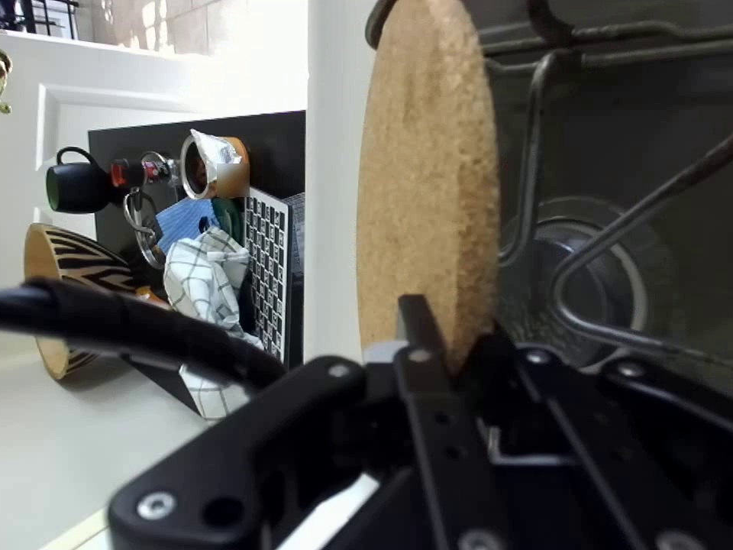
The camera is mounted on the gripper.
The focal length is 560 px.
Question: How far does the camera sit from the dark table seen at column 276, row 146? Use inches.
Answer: Approximately 27.6 in

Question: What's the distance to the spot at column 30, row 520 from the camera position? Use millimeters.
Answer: Approximately 725 mm

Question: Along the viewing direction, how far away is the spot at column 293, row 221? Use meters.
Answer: Approximately 0.590 m

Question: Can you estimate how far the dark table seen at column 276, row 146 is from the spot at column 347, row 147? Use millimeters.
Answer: Approximately 367 mm

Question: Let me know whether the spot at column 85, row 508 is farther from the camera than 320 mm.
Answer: Yes

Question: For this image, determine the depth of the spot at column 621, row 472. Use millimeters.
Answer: Approximately 85 mm

